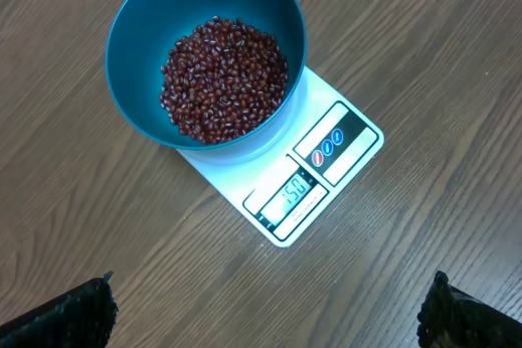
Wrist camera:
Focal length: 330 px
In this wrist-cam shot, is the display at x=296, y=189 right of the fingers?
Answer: yes
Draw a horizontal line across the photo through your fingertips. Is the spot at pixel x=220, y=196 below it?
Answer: no
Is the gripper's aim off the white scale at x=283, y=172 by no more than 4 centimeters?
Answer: no
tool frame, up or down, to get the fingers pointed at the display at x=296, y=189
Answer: down
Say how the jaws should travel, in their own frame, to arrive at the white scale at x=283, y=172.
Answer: 0.9 centimeters right, then 6.1 centimeters down, then 22.2 centimeters forward
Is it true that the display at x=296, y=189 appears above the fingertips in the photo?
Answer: yes
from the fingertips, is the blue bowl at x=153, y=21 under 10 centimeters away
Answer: no
